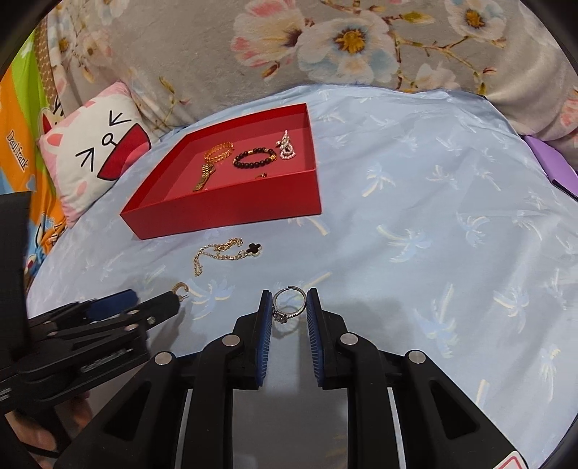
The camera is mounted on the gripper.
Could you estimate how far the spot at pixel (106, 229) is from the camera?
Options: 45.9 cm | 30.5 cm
30.5 cm
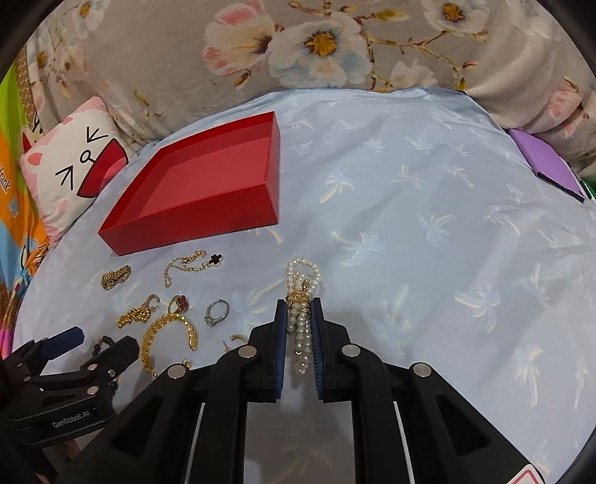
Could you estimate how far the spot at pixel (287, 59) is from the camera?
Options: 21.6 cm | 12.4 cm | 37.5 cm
37.5 cm
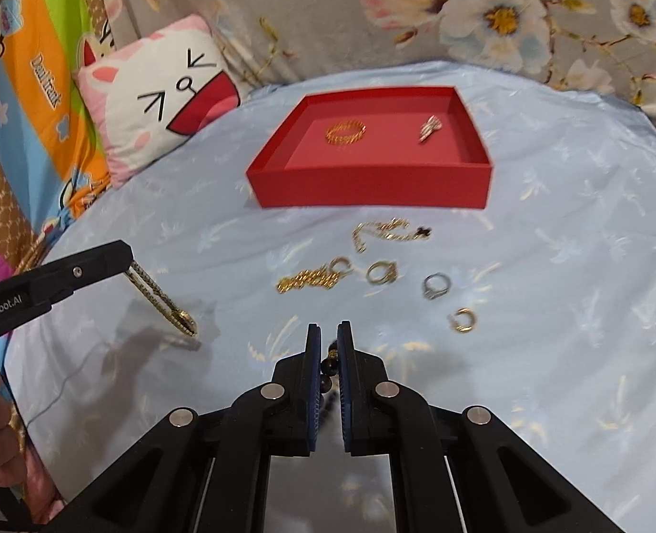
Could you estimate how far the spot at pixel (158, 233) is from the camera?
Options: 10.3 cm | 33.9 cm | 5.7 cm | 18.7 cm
33.9 cm
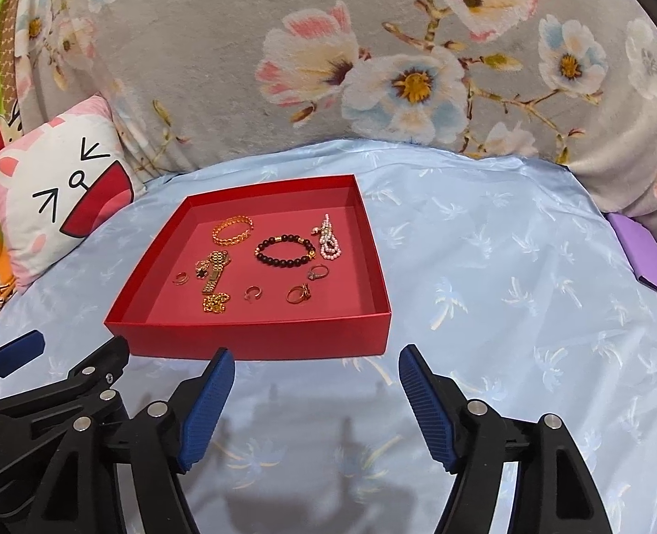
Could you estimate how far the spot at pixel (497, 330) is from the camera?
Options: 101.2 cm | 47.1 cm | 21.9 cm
21.9 cm
